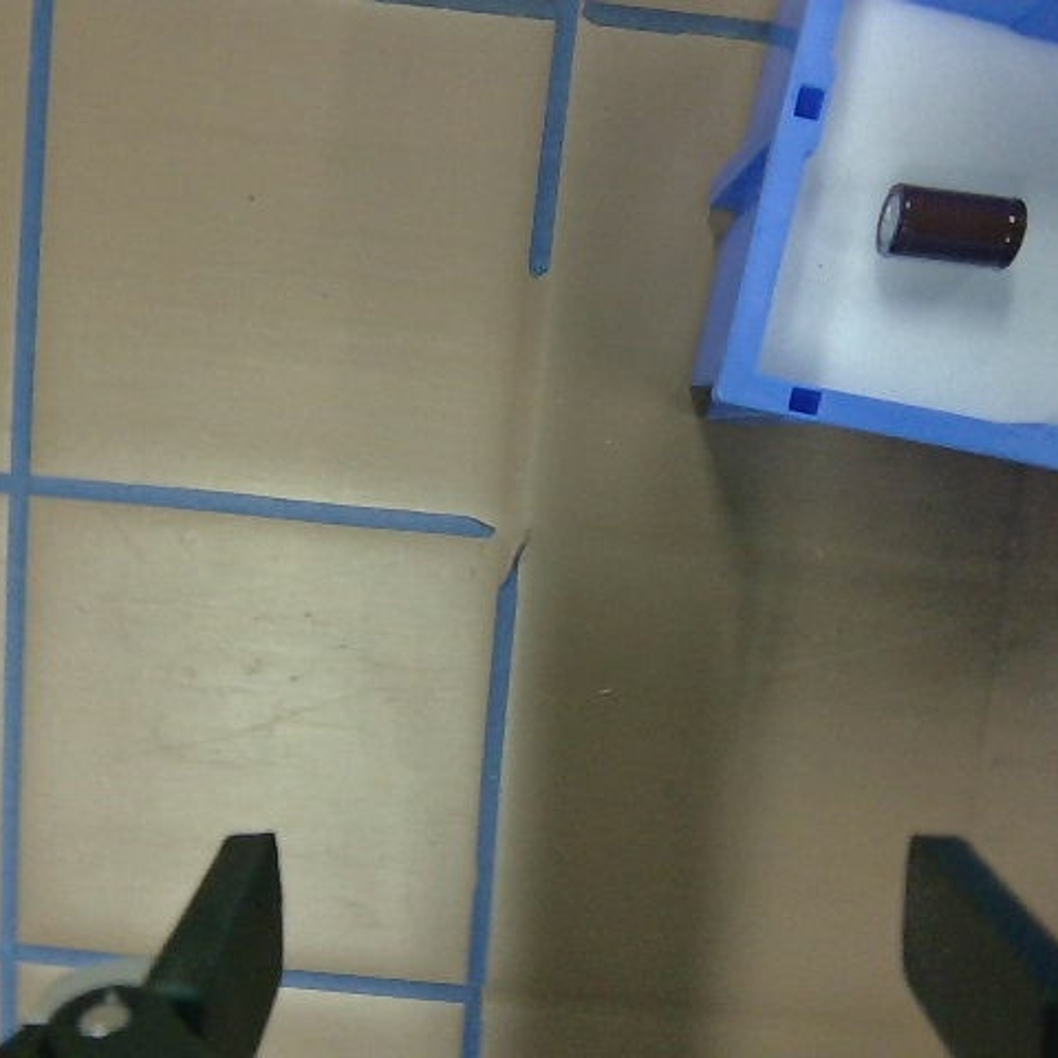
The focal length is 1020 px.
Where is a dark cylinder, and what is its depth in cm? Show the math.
Location: (929, 221)
Edge pixels: (881, 217), (1023, 234)
Span in the image = sqrt((1023 - 881)^2 + (234 - 217)^2) = 143 px
Physical span: about 6.0 cm
Depth = focal length * physical span / span in the image = 1020 * 6.0 / 143 = 42.8 cm
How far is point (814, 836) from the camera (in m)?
0.505
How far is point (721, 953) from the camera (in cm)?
51.3
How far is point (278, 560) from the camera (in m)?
0.500
